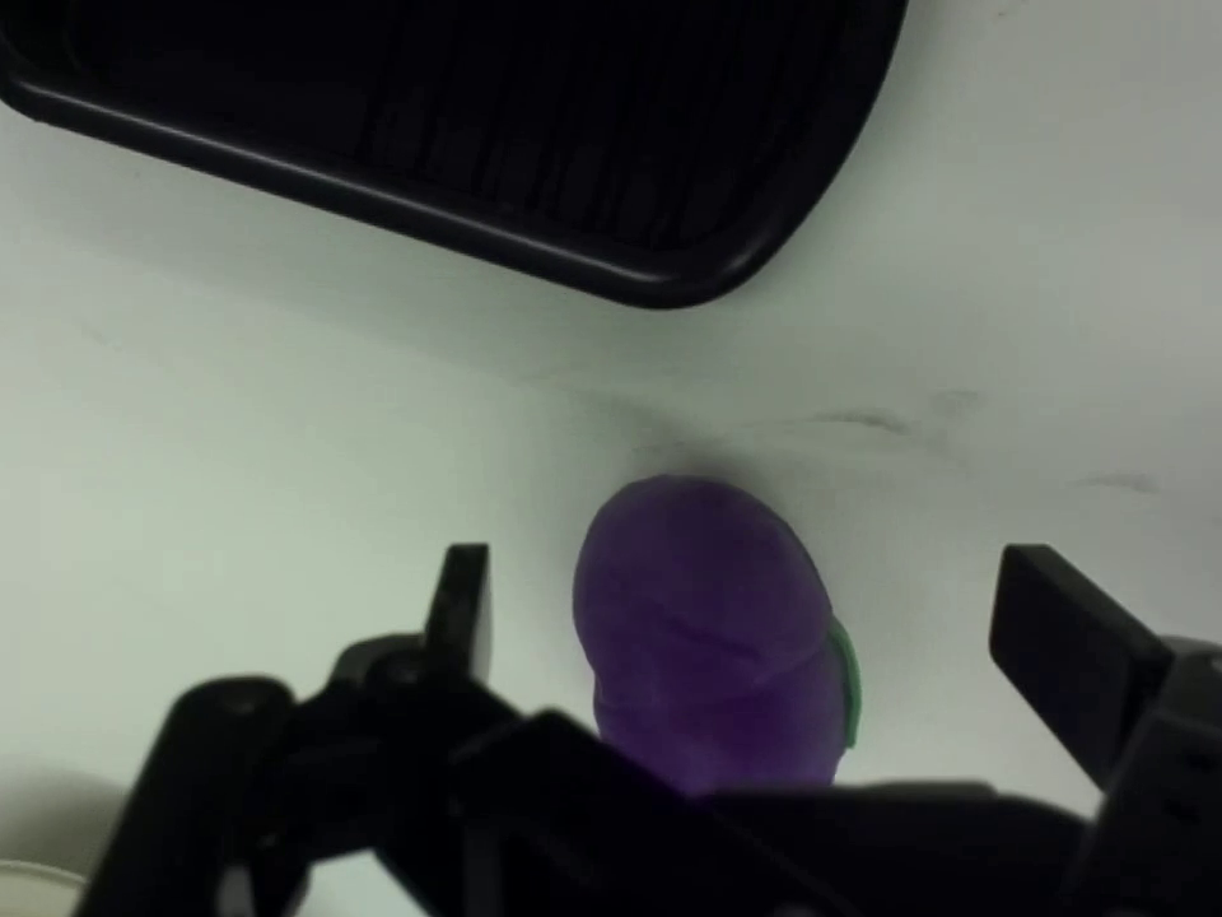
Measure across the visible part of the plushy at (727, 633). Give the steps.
True size ≈ 6.0 cm
Edge pixels: (587, 662), (834, 612)
Size in pixels = √((834 - 587)² + (662 - 612)²) = 252 px
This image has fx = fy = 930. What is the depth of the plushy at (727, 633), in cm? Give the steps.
Distance = focal length · true size / size in pixels = 930 · 6.0 / 252 = 22.1 cm
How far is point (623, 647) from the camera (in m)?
0.220
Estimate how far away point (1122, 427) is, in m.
0.255
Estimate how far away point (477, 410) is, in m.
0.276
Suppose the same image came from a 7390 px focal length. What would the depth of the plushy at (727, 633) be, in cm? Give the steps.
Distance = focal length · true size / size in pixels = 7390 · 6.0 / 252 = 176.0 cm
